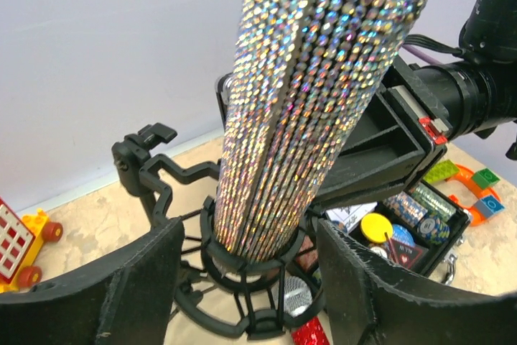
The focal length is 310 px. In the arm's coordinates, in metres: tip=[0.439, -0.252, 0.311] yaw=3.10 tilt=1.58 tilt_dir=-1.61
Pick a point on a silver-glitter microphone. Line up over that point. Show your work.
Silver-glitter microphone: pixel (283, 108)
Spot straight below the gripper: (249, 225)
Gap right in the image ≈ 0.005 m
Gap up in the image ≈ -0.003 m
Image right, in the arm's axes = (cos(yaw), sin(yaw)) = (cos(3.10), sin(3.10)) = (-0.999, 0.042)
Image up, in the arm's axes = (-sin(yaw), cos(yaw)) = (-0.042, -0.999)
Move = gap right * image right + gap up * image up = 0.005 * (-0.999, 0.042) + (-0.003) * (-0.042, -0.999) = (-0.005, 0.003) m
Goal = tip + move = (0.439, -0.252) + (-0.005, 0.003) = (0.434, -0.249) m
Length of the move = sqrt((-0.005)^2 + 0.003^2) = 0.006 m
Lined up to begin with (within 0.02 m)? 0.006 < 0.02, so yes
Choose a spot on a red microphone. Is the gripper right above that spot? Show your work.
Red microphone: pixel (294, 285)
Spot straight below the gripper: (249, 225)
Gap right in the image ≈ 0.071 m
Gap up in the image ≈ 0.073 m, after correcting for the viewing angle (in raw pixels, the point is below the landing spot)
Image right, in the arm's axes = (cos(yaw), sin(yaw)) = (cos(3.10), sin(3.10)) = (-0.999, 0.042)
Image up, in the arm's axes = (-sin(yaw), cos(yaw)) = (-0.042, -0.999)
Move = gap right * image right + gap up * image up = 0.071 * (-0.999, 0.042) + 0.073 * (-0.042, -0.999) = (-0.074, -0.070) m
Goal = tip + move = (0.439, -0.252) + (-0.074, -0.070) = (0.365, -0.322) m
Length of the move = sqrt((-0.074)^2 + (-0.070)^2) = 0.102 m
Lined up (within 0.02 m)? 0.102 >= 0.02, so no
